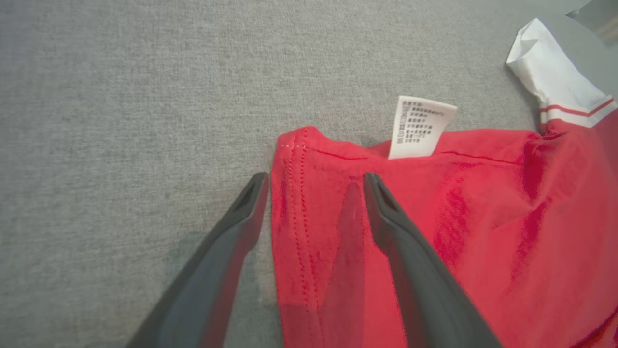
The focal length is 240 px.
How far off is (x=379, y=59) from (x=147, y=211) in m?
0.168

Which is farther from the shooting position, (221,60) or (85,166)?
(221,60)

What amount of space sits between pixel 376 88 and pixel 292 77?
5.7 centimetres

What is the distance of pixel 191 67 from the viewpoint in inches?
4.98

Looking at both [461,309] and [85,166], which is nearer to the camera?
[461,309]

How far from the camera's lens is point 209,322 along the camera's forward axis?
0.187 ft

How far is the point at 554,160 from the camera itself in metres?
0.160

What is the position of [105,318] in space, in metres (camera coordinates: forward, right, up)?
(0.087, -0.080, -0.059)

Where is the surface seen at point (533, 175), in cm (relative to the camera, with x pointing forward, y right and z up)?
(16.3, 16.1, -0.7)

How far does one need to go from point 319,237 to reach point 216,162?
0.206ft

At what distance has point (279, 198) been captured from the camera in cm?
11.6

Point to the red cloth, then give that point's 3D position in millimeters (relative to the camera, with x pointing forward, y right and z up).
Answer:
(483, 217), at (137, 104, -30)

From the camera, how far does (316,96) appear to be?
0.142 metres

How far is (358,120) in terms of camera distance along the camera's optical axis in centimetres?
14.5

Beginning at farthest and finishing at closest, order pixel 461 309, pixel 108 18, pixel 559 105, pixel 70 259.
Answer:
pixel 559 105, pixel 108 18, pixel 70 259, pixel 461 309

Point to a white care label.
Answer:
(420, 126)

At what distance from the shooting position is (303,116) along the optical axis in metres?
0.136

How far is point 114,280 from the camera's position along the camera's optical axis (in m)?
0.092

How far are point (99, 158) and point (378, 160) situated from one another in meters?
0.135
